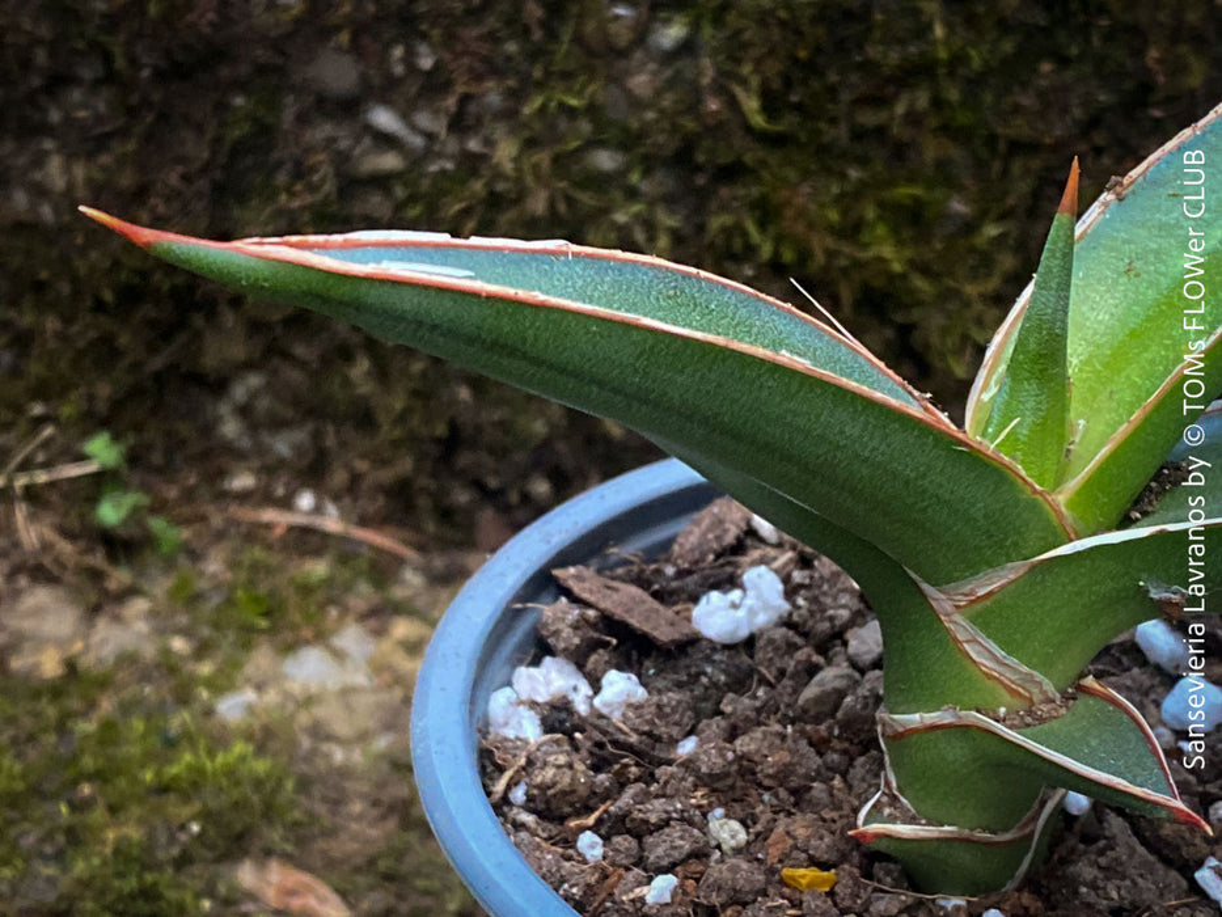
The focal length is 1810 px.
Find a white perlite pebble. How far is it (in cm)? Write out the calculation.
Pixel: (741, 608)
Opposite edges: (697, 629), (783, 587)
Apparent size = √((783 − 697)² + (629 − 587)²) = 96 px
Actual size ≈ 1.1 cm
Depth = focal length × actual size ÷ apparent size = 1810 × 1.1 ÷ 96 = 20.7 cm
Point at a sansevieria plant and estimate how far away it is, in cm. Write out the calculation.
Pixel: (895, 468)
Opposite edges: (93, 216), (1209, 609)
Apparent size = √((1209 − 93)² + (609 − 216)²) = 1183 px
Actual size ≈ 9.7 cm
Depth = focal length × actual size ÷ apparent size = 1810 × 9.7 ÷ 1183 = 14.8 cm
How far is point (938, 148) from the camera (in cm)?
25.1
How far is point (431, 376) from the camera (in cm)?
28.0
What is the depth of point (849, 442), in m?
0.139
